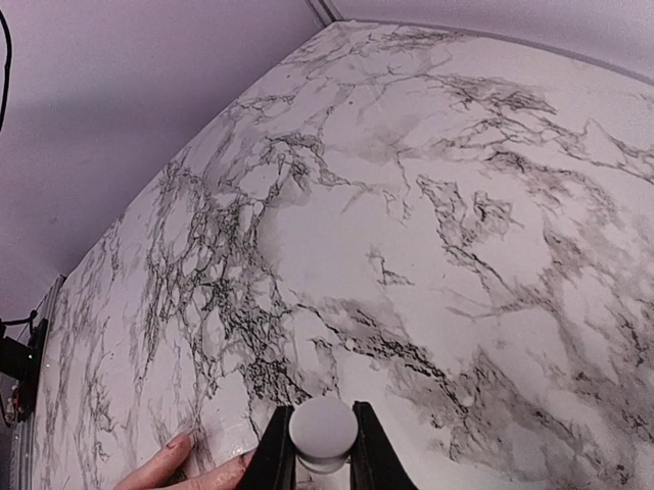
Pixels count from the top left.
Operator: So how far away from us is the white cap near (323, 429) in this picture? Report lengths in mm. Roughly is fine. Answer in a sentence.
Robot: It's 75 millimeters away.
Operator: How distant is the surface at (108, 391) from the white cap near (323, 429)? Report lengths in mm. Roughly is fine. Tell me briefly.
Robot: Roughly 291 millimeters.
Operator: Compute the depth difference, the surface at (154, 115) minus the surface at (564, 345). Report lengths in mm. Roughly is fine. Tell me briefly.
Robot: Around 407 millimeters deeper.
Operator: What's the camera depth reading for the surface at (297, 83)? Report lengths in mm. Roughly is fine. Tell me briefly.
Robot: 406 millimeters.
Operator: What's the straight distance from the surface at (154, 115) over to the surface at (297, 83)? Report lengths in mm. Roughly is fine. Tell me briefly.
Robot: About 274 millimeters.
Operator: What is the depth value of the surface at (224, 229)? Report lengths in mm. Roughly is fine. Answer in a sentence.
Robot: The depth is 301 millimeters.
